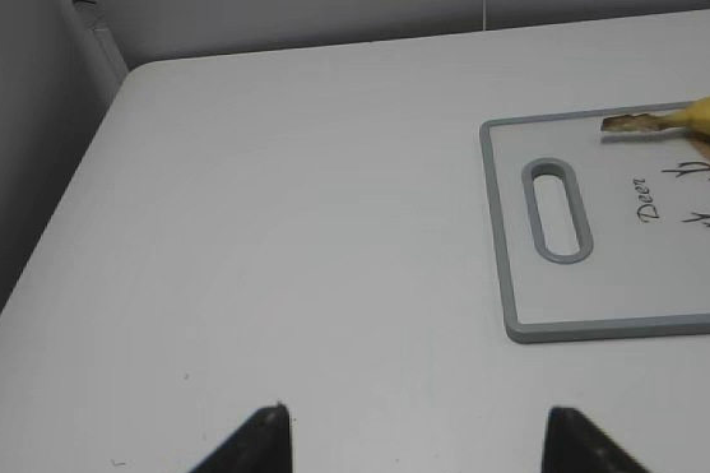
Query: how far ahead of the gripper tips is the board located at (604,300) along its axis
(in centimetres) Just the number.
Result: 27.7
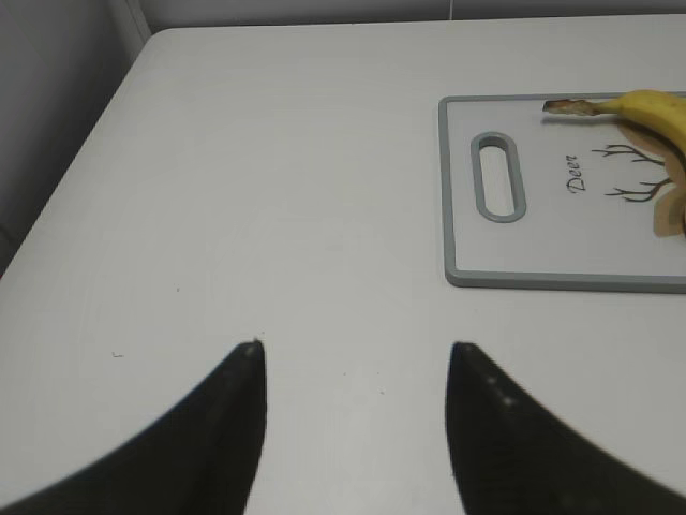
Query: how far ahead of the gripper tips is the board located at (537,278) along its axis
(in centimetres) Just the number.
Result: 25.4
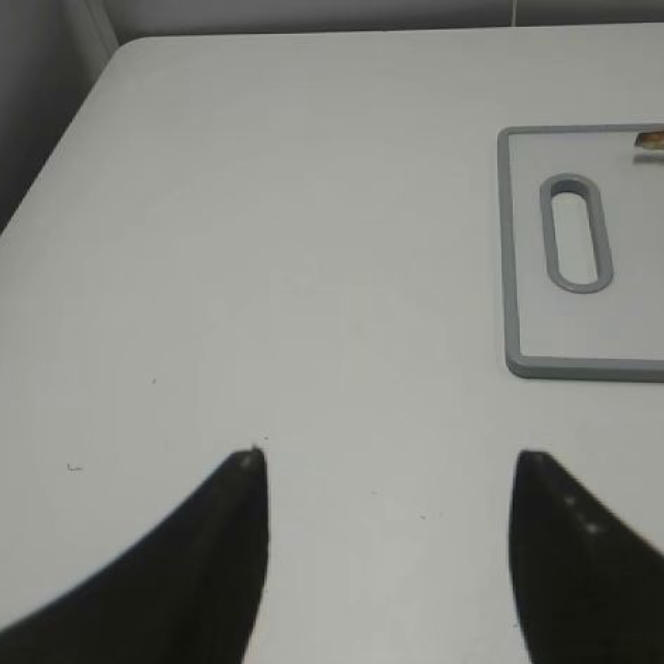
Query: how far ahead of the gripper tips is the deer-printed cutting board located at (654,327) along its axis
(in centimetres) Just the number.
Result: 27.8
